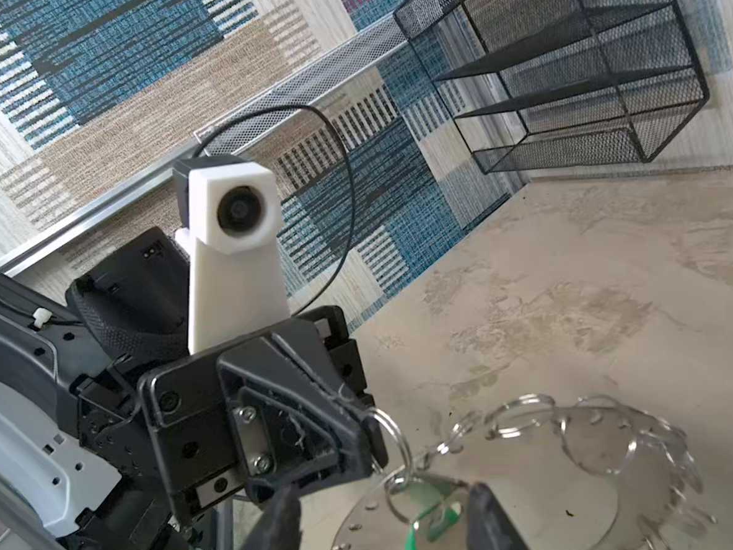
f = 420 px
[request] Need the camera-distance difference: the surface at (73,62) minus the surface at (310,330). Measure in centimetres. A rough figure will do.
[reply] About 43cm
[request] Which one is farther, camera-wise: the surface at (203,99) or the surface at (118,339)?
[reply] The surface at (203,99)
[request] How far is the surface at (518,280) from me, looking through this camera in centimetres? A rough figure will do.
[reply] About 57cm
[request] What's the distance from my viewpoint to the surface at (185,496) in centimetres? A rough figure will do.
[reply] About 19cm
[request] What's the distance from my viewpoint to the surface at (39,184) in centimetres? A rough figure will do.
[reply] About 64cm
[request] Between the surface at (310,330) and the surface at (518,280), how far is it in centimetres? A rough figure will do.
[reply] About 44cm
